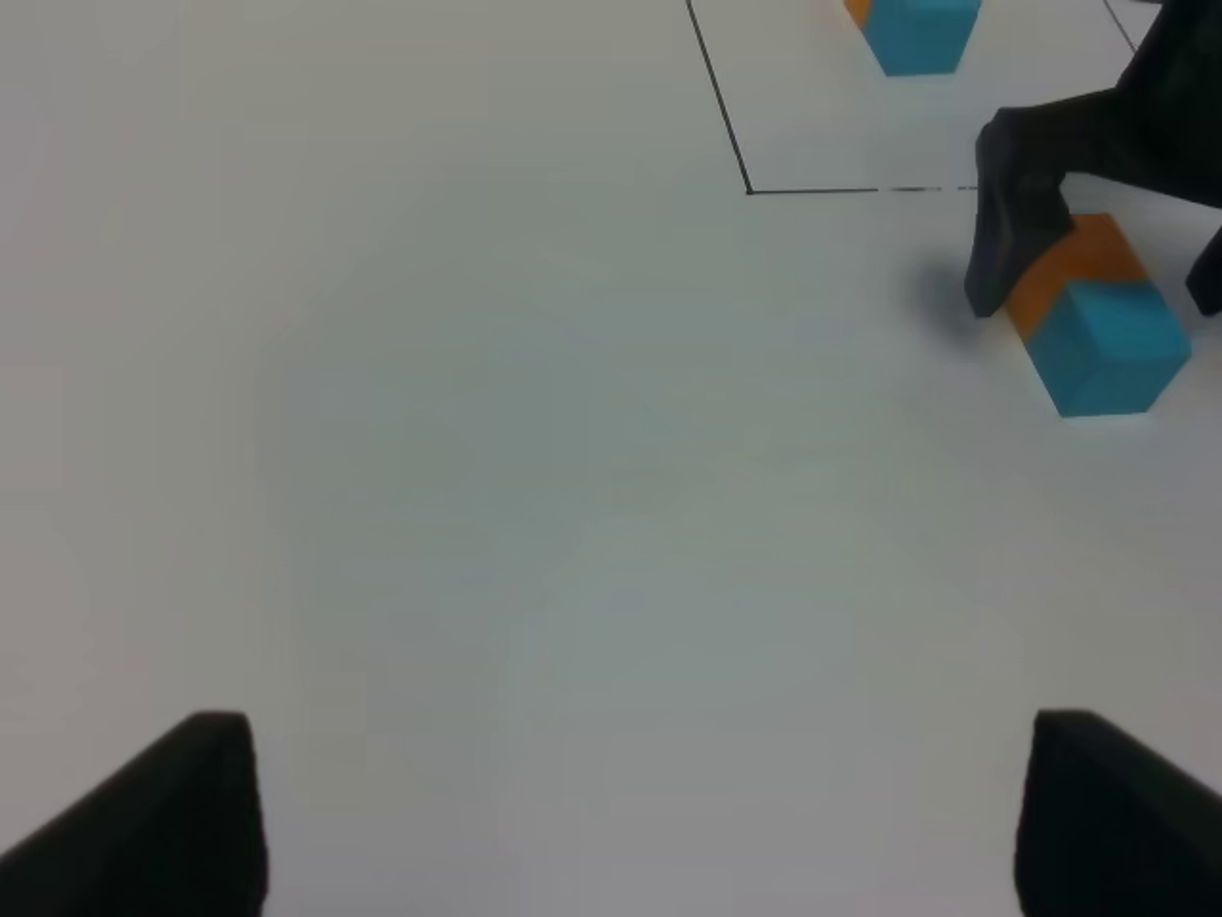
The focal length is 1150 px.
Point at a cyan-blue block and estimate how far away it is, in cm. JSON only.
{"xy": [1110, 344], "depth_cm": 43.0}
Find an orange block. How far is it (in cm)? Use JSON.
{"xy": [1096, 253], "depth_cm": 45.8}
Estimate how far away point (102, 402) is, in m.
0.40
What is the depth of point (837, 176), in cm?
52.6
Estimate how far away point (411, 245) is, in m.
0.46
